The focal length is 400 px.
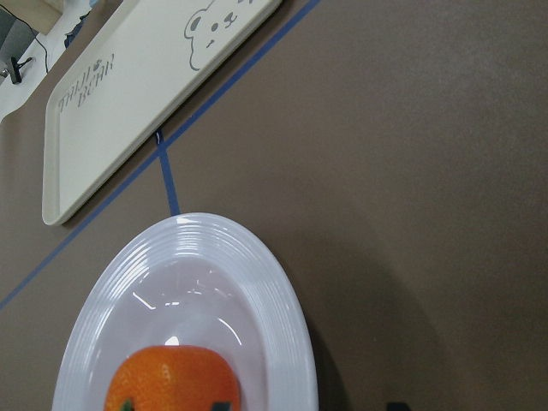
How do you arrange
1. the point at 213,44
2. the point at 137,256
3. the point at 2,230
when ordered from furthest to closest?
the point at 2,230, the point at 213,44, the point at 137,256

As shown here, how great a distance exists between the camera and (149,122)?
38.1 centimetres

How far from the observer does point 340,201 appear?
23.9 cm

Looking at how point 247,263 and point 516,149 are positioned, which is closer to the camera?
point 516,149

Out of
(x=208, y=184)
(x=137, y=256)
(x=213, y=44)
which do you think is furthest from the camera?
(x=213, y=44)

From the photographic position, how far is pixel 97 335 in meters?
0.292

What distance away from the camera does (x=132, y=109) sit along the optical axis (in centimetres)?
43.9

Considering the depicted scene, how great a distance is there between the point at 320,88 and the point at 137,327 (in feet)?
0.711

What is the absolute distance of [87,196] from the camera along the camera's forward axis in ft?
1.385

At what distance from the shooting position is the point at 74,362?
290 millimetres

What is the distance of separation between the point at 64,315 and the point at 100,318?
12.5 cm

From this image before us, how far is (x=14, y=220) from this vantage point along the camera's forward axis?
0.549 m

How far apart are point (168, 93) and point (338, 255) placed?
0.266 m

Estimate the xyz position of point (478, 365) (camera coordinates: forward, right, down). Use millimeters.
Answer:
(170, 87, 69)

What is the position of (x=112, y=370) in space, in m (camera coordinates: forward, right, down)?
(0.283, -0.116, 0.119)

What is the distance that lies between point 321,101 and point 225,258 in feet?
0.414

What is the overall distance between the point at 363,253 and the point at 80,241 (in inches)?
12.77

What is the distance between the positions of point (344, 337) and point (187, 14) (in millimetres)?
382

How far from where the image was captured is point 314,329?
0.222 metres

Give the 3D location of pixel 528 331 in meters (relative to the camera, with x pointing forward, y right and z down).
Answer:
(0.163, 0.105, 0.053)

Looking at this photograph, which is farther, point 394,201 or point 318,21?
point 318,21

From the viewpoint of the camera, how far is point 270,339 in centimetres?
19.8
